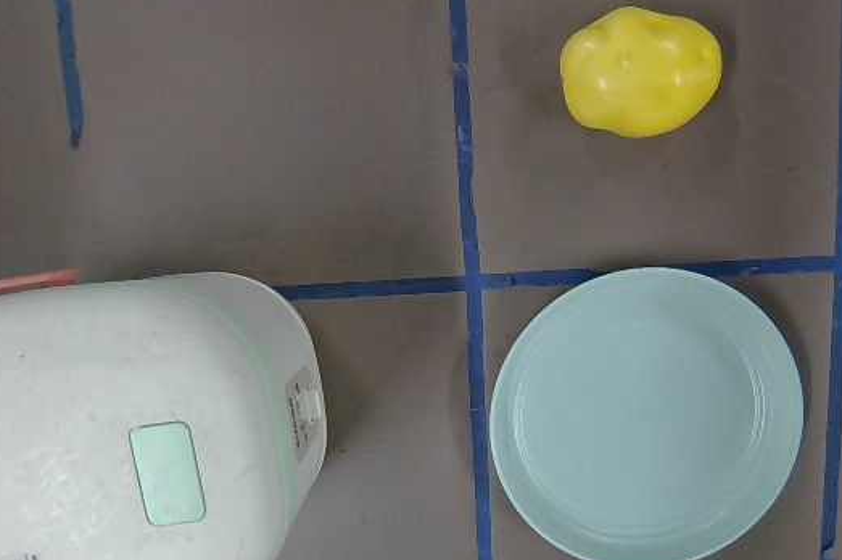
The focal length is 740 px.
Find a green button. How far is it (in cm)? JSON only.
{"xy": [160, 446], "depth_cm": 31.8}
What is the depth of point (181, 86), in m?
0.468
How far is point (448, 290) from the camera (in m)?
0.490
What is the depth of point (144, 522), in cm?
32.4
